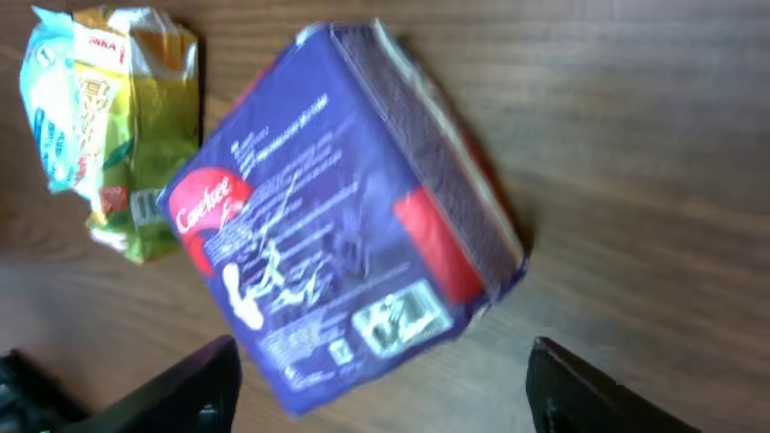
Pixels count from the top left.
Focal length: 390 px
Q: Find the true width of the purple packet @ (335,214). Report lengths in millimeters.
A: 120
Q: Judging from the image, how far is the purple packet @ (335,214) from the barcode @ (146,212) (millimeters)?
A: 153
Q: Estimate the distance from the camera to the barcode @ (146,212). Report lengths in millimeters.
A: 225
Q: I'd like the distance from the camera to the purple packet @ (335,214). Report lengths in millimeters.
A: 132
